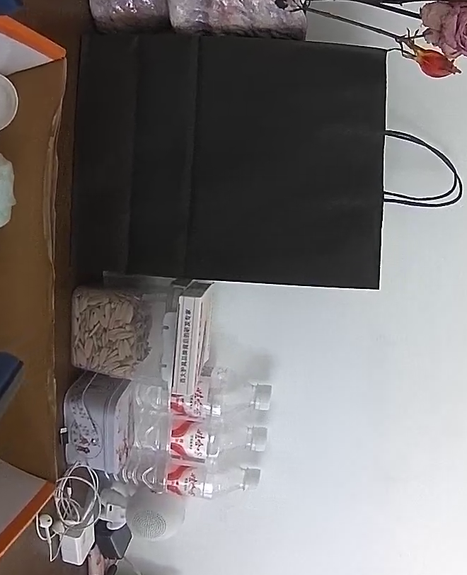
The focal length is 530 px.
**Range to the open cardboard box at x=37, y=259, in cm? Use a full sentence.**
The open cardboard box at x=37, y=259 is at a depth of 34.4 cm.

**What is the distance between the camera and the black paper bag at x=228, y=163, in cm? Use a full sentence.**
Along the camera's viewing axis, the black paper bag at x=228, y=163 is 52.4 cm out.

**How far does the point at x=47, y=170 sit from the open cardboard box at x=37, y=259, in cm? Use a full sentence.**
A straight line from the open cardboard box at x=37, y=259 to the point at x=47, y=170 would be 6.2 cm long.

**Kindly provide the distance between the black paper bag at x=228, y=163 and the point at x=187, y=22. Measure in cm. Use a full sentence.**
The distance from the black paper bag at x=228, y=163 to the point at x=187, y=22 is 15.8 cm.

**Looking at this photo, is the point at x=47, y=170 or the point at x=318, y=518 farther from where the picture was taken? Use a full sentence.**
Comparing the point at x=47, y=170 with the point at x=318, y=518, the object at greater depth is the point at x=318, y=518.

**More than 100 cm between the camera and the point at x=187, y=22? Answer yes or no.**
no

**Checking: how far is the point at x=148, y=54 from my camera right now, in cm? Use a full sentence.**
The camera is separated from the point at x=148, y=54 by 50.5 cm.

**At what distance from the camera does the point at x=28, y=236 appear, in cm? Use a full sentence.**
By my estimate, the point at x=28, y=236 is 34.1 cm from the camera.

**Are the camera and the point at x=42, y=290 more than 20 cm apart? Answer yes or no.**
yes

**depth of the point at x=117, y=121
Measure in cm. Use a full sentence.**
From the viewpoint of this photo, the point at x=117, y=121 is 51.9 cm away.

